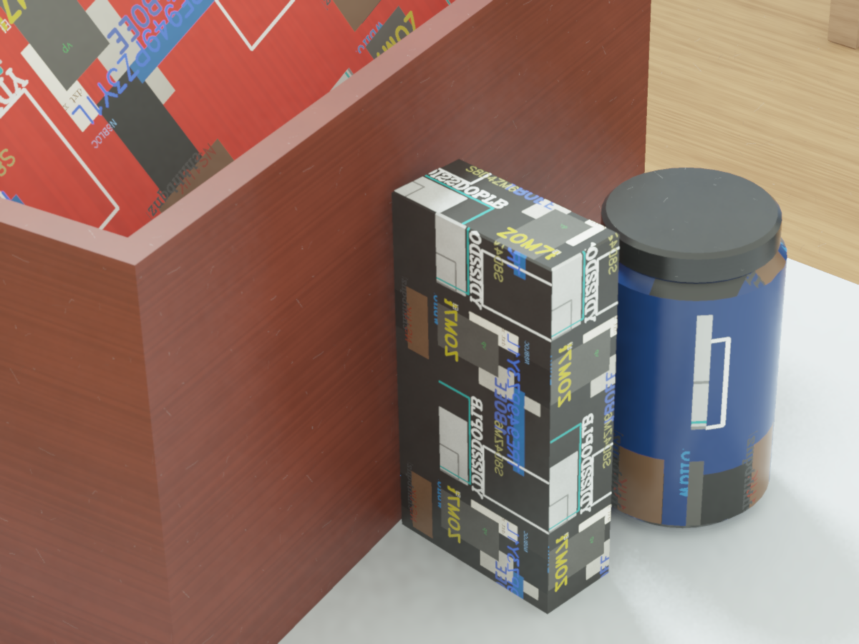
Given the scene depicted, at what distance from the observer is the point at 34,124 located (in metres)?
0.905

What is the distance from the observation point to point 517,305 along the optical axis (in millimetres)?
888

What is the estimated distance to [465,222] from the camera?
89.6cm

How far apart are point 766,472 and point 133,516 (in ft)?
1.010

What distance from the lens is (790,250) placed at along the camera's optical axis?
2572mm

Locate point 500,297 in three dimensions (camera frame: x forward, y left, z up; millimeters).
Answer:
(894, -28, 10)

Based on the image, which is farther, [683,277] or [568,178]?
[568,178]

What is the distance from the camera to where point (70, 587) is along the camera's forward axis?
89.0 cm

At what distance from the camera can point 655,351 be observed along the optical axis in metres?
0.952

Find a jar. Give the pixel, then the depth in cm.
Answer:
[694,344], 94.6 cm

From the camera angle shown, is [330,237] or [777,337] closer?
[330,237]

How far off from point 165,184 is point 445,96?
0.123 m

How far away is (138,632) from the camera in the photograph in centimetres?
88.1

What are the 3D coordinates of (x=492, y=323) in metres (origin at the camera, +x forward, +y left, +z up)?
(0.905, -0.025, -0.001)

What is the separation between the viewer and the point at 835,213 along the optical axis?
2.639 meters

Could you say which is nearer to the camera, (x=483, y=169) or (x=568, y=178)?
(x=483, y=169)

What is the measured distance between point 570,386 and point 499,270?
0.056m

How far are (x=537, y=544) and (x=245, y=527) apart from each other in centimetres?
12.7
